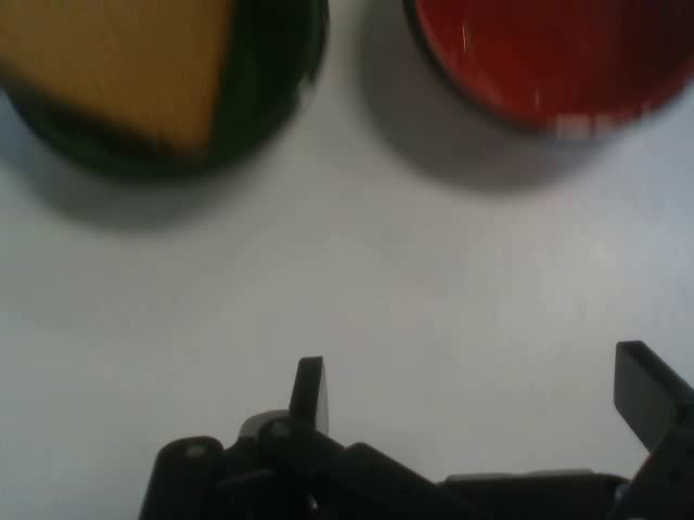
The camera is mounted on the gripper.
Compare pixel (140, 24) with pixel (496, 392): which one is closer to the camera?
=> Pixel (140, 24).
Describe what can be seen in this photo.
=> A black gripper reaches in from the bottom over a plain white surface. At the top left is a dark green dish holding a flat tan item, and at the top right is a shiny red bowl. Both dishes are cut off by the edge of the picture.
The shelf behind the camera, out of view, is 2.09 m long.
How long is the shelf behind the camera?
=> The shelf is 2.09 m long.
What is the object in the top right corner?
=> A red bowl
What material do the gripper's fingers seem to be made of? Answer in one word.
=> Plastic
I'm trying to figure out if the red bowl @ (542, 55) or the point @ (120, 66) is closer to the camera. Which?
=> The point @ (120, 66).
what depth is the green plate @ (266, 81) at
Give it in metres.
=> ~0.335 metres.
